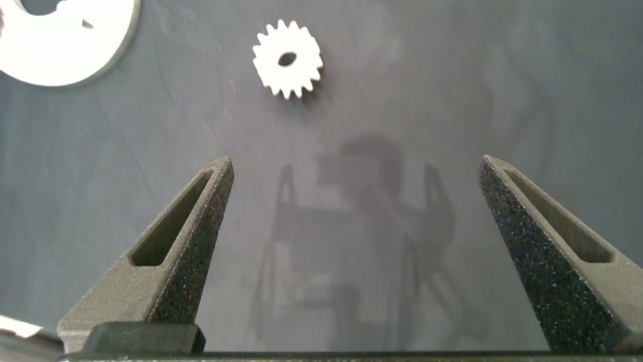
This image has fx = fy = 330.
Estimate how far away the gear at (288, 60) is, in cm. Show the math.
Actual size ≈ 4.2 cm
Edges: (273, 27), (302, 90)
Apparent size = √((302 - 273)² + (90 - 27)²) = 69 px
Distance = focal length × actual size / apparent size = 330 × 4.2 / 69 = 20.1 cm
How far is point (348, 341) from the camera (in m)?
0.251
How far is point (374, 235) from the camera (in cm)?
23.9
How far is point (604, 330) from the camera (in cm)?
6.7
